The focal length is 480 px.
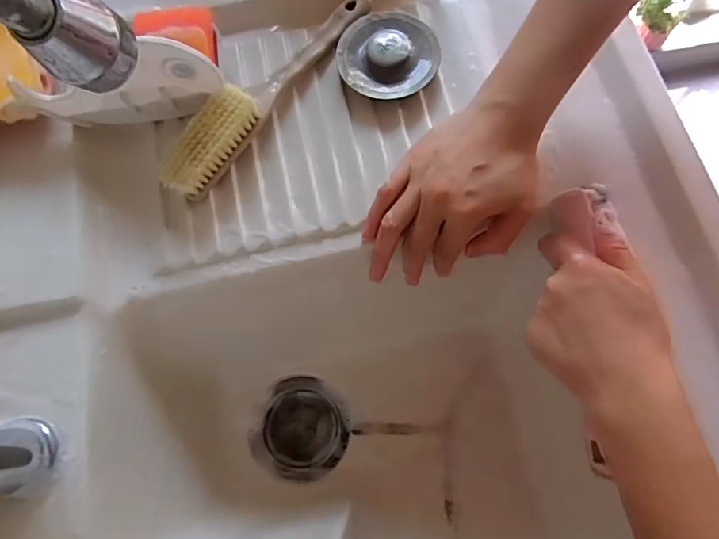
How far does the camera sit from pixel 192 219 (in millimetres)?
381

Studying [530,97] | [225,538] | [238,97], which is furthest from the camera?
[225,538]

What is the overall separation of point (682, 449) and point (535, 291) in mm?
271

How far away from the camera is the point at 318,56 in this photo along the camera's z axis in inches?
15.76

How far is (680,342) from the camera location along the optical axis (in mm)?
332

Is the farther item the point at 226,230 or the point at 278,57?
the point at 278,57

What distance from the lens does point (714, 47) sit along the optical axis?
1.38 m

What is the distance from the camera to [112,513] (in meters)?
0.38

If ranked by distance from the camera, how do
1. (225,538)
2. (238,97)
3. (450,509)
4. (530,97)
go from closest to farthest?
(530,97) < (238,97) < (225,538) < (450,509)

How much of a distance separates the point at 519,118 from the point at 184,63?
245mm

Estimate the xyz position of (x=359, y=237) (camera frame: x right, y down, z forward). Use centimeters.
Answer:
(0.0, -2.5, 37.8)

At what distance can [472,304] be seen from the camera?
0.54m

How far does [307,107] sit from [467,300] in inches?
10.77

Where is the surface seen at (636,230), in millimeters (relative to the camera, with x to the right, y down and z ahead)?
(206, -29, 357)

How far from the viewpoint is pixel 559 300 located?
334 mm

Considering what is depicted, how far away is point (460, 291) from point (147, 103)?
360 mm

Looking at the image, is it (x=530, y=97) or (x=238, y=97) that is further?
(x=238, y=97)

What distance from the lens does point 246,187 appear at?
0.39 meters

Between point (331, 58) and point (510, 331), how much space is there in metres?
0.34

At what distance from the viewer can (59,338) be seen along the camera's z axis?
354mm

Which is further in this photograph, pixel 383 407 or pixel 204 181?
pixel 383 407

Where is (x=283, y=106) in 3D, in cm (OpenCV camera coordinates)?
(-6.3, -13.5, 39.7)

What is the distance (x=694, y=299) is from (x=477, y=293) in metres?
0.23
